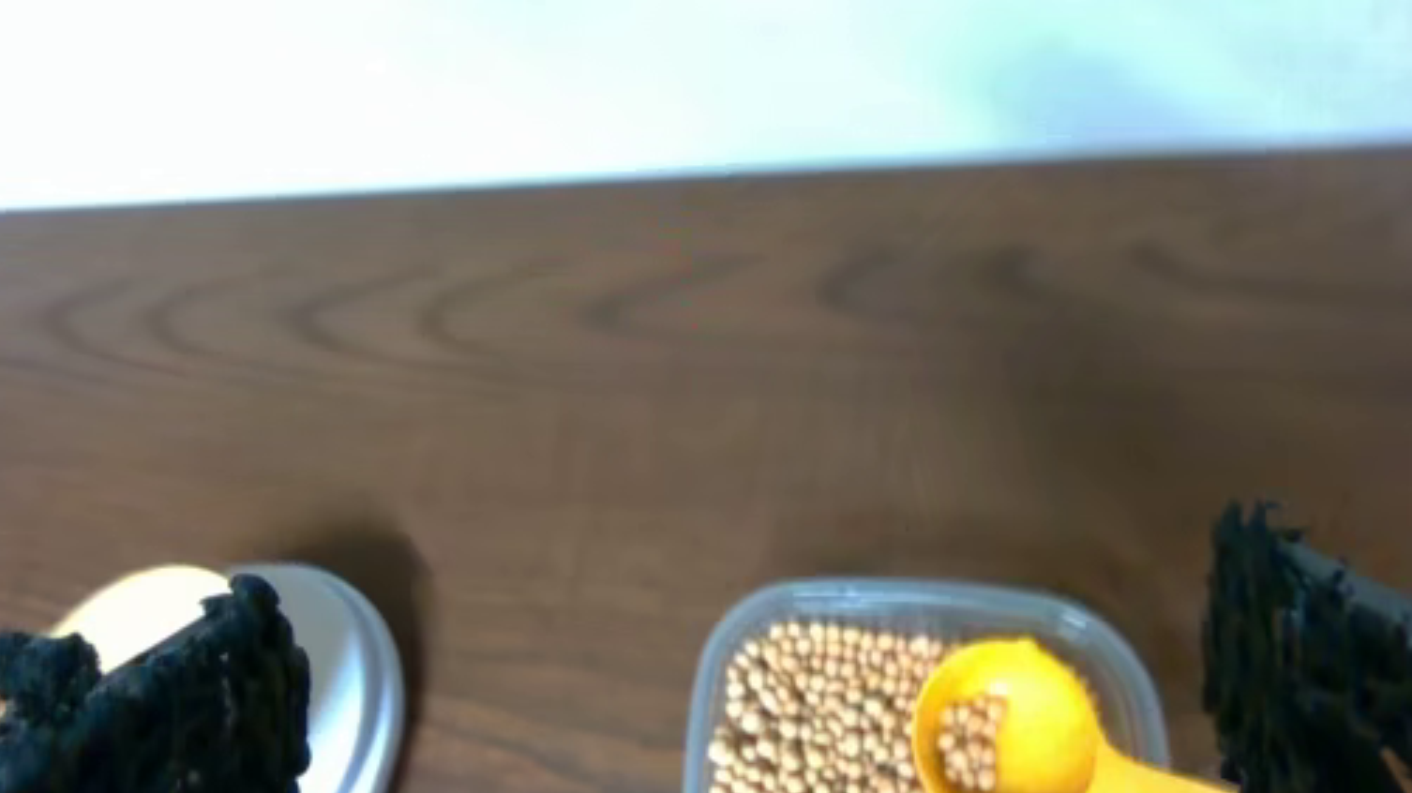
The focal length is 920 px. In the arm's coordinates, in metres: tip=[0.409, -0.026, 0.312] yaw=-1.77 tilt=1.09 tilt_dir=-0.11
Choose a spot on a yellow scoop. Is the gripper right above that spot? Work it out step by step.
Yellow scoop: pixel (1067, 780)
Where the gripper would land: below the image
Gap right in the image ≈ 0.078 m
Gap up in the image ≈ 0.032 m
Image right, in the arm's axes = (cos(yaw), sin(yaw)) = (cos(-1.77), sin(-1.77)) = (-0.198, -0.980)
Image up, in the arm's axes = (-sin(yaw), cos(yaw)) = (0.980, -0.198)
Move = gap right × image right + gap up × image up = 0.078 × (-0.198, -0.980) + 0.032 × (0.980, -0.198) = (0.016, -0.083) m
Goal = tip + move = (0.409, -0.026) + (0.016, -0.083) = (0.425, -0.109) m
Distance to move = √(0.016² + (-0.083)²) = 0.085 m
Lined up (within 0.02 m)? 0.085 ≥ 0.02, so no
